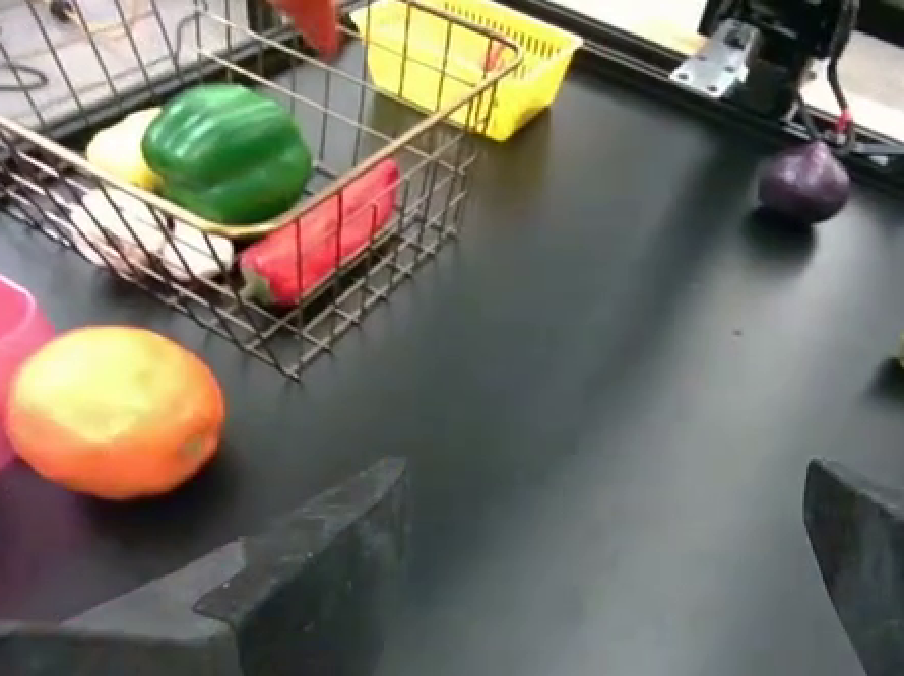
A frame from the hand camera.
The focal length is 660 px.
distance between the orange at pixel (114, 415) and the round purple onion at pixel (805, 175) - 0.454 metres
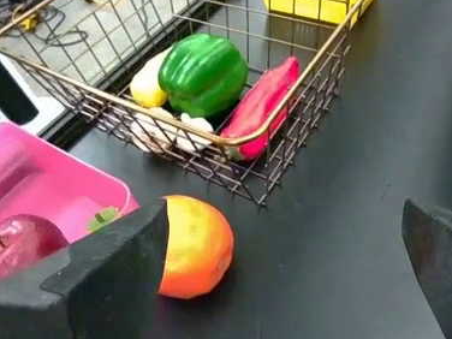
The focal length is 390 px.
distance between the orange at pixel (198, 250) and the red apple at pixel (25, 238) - 0.120 metres
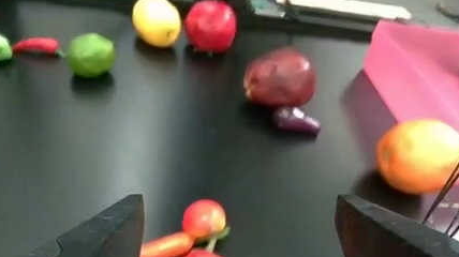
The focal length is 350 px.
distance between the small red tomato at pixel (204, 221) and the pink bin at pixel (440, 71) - 0.499 metres
